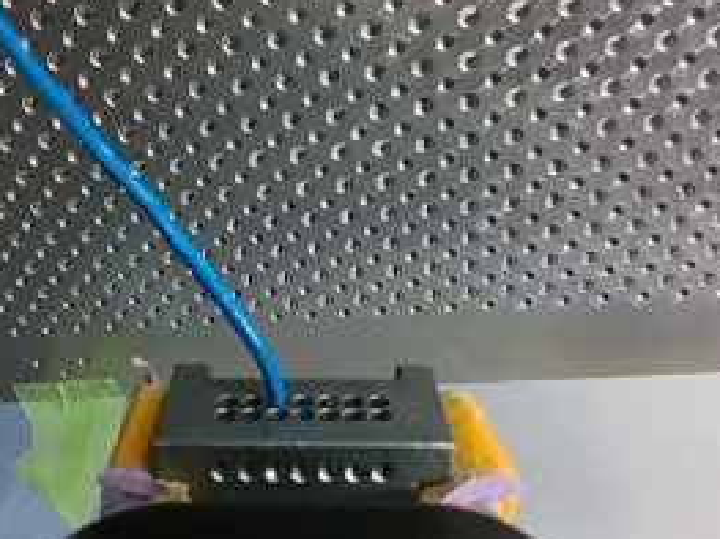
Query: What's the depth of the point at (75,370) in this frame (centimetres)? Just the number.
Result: 50.9
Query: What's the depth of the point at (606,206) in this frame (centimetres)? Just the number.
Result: 41.7
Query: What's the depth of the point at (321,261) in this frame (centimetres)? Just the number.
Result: 44.4
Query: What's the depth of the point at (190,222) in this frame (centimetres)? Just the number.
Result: 42.5
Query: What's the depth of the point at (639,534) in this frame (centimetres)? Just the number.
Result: 79.9
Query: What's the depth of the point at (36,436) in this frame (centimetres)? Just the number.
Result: 54.6
